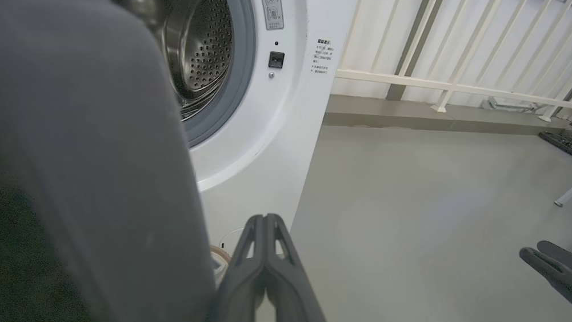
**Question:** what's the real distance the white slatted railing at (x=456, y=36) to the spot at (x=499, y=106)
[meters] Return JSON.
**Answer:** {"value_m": 0.58}

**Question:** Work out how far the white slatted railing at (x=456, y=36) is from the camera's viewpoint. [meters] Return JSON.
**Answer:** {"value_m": 1.35}

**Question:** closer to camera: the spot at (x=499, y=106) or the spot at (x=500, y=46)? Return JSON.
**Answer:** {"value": "spot at (x=500, y=46)"}

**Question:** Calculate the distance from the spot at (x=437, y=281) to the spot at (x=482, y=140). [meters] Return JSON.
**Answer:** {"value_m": 1.10}

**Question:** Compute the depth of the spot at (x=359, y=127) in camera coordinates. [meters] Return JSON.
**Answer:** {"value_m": 1.37}

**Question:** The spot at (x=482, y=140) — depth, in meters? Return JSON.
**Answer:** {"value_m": 1.50}

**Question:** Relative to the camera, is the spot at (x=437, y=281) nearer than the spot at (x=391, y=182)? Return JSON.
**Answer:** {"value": true}

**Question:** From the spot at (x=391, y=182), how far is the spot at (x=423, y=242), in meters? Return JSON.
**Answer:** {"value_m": 0.27}

